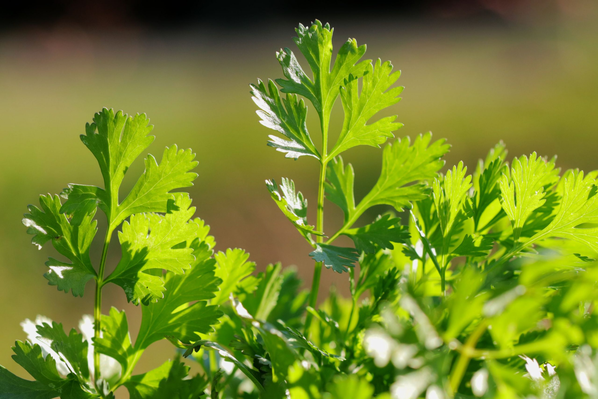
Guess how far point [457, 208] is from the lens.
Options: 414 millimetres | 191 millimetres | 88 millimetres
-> 191 millimetres
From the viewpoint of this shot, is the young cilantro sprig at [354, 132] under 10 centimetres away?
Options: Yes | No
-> No
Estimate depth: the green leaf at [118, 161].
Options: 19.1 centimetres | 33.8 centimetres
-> 19.1 centimetres
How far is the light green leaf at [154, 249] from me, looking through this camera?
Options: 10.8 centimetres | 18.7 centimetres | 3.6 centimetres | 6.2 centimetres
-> 18.7 centimetres
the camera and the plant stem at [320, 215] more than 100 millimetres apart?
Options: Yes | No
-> Yes
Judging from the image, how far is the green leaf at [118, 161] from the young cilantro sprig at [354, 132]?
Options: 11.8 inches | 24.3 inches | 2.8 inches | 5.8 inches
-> 2.8 inches
